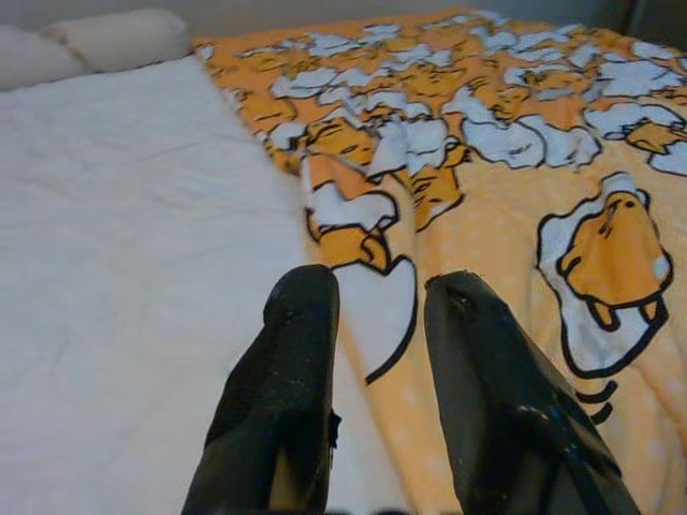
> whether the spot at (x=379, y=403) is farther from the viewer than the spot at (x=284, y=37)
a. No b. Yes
a. No
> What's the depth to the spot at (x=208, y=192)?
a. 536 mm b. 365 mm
a. 536 mm
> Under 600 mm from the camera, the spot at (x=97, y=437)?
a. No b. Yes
b. Yes
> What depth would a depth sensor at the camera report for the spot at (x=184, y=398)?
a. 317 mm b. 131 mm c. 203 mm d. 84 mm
a. 317 mm
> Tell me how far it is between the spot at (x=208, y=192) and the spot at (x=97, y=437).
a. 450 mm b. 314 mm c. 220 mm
b. 314 mm
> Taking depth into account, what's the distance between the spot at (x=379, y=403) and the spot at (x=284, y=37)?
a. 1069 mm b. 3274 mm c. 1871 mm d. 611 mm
a. 1069 mm
